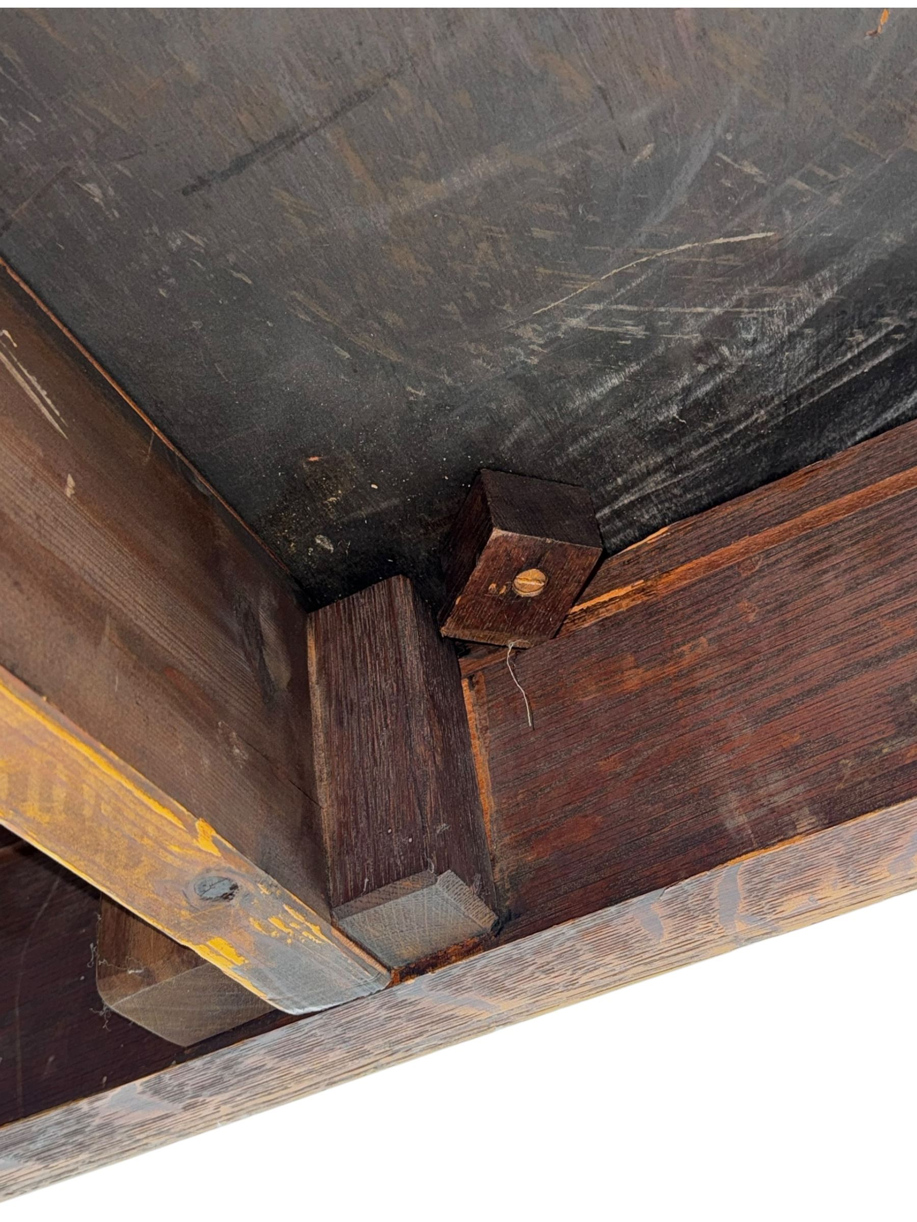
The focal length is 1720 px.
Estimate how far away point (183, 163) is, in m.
0.345
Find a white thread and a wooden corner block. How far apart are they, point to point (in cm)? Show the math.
White thread: at (517, 682), depth ≈ 41.5 cm
Wooden corner block: at (396, 779), depth ≈ 37.8 cm
Gap across the image ≈ 3.4 cm
Depth gap = 41.5 − 37.8 = 3.7 cm
Straight-line distance = √(gap across the image² + depth gap²) = √(3.4² + 3.7²) = 5.0 cm
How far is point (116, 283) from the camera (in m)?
0.364
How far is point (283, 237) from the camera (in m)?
0.356
